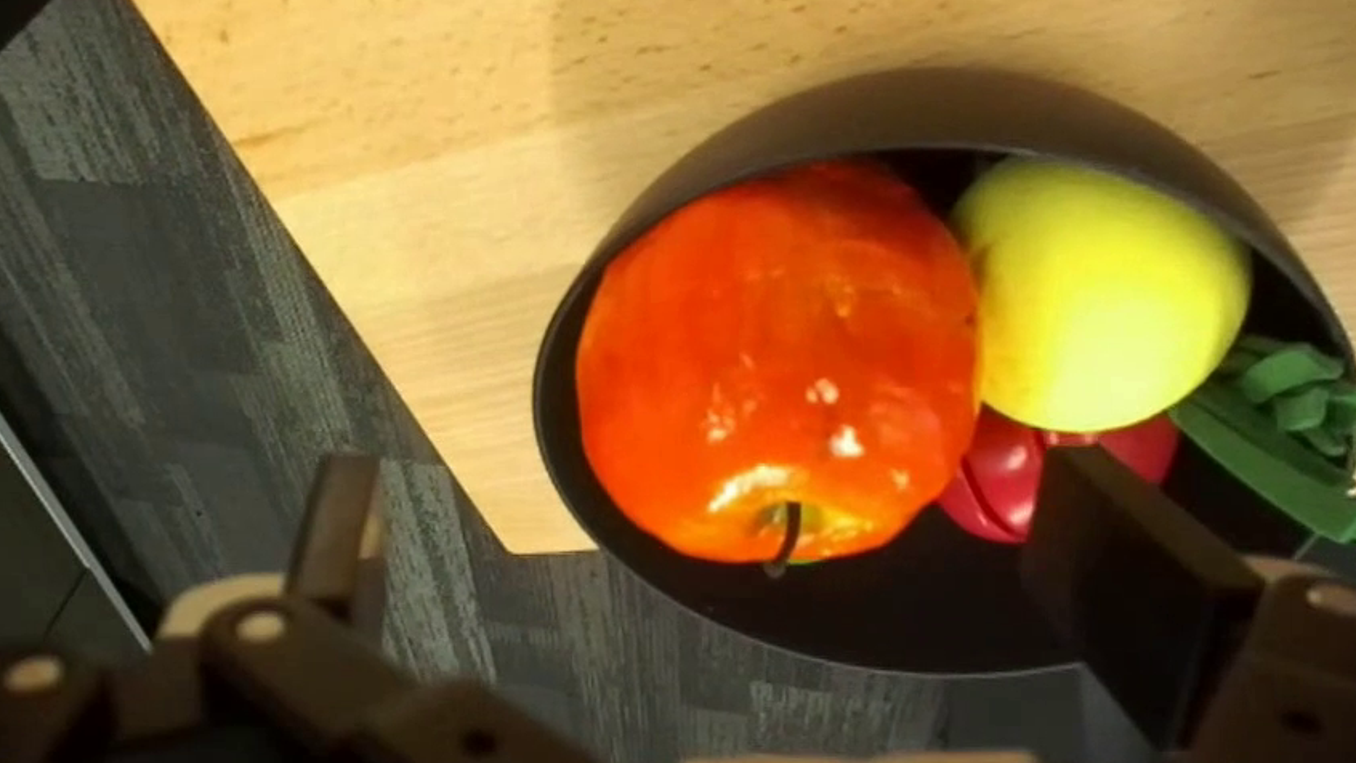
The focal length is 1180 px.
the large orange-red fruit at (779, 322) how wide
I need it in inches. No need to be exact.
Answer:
My estimate is 3 in.
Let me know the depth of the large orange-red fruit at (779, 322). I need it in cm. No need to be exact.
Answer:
Roughly 20 cm from the viewpoint.
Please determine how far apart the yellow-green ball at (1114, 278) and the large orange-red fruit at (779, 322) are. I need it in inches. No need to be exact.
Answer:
roughly 3 in
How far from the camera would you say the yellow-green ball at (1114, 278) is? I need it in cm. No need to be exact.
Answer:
Close to 22 cm.
